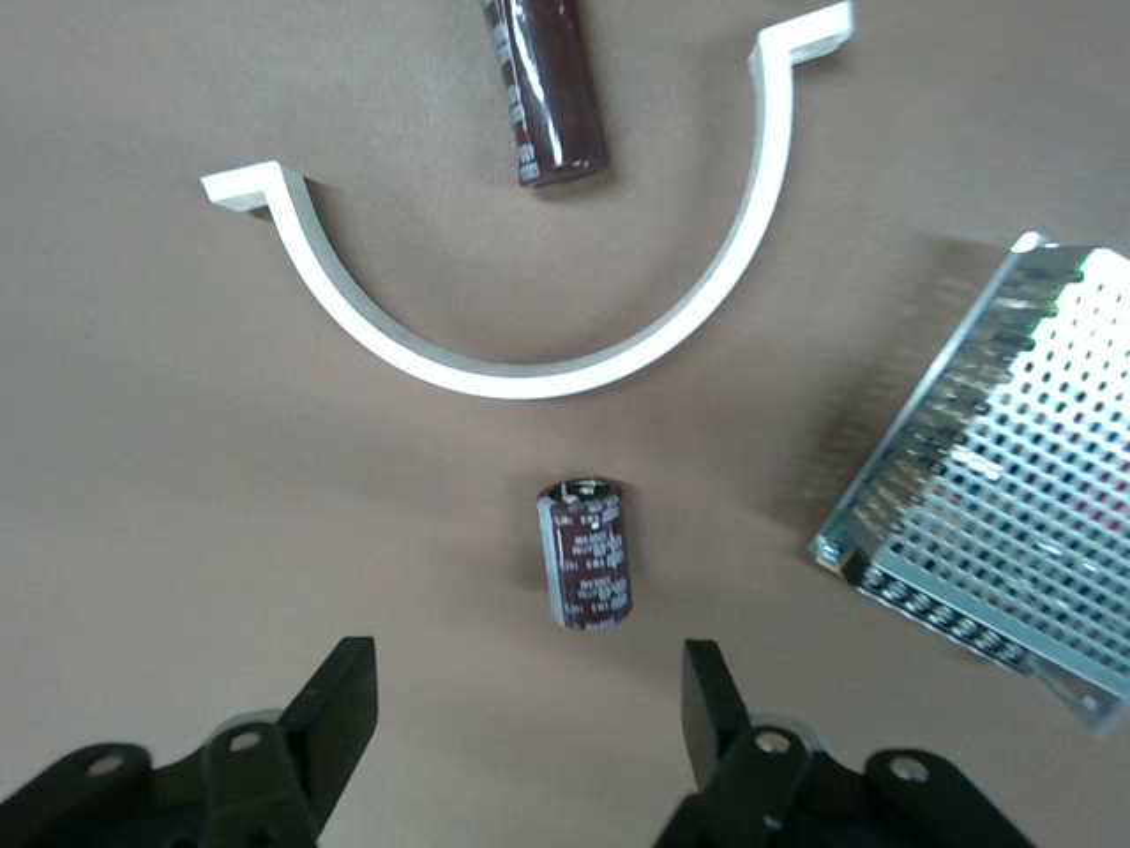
What is the true length of the electrolytic capacitor at 578,511, not its size in pixels? Answer: 2.0 inches
Quick check: the electrolytic capacitor at 578,511 wider than 2 inches? Return a boolean. Answer: false
Can you estimate how far the electrolytic capacitor at 578,511 is from the white curved clip at 809,36? Answer: 6.1 inches
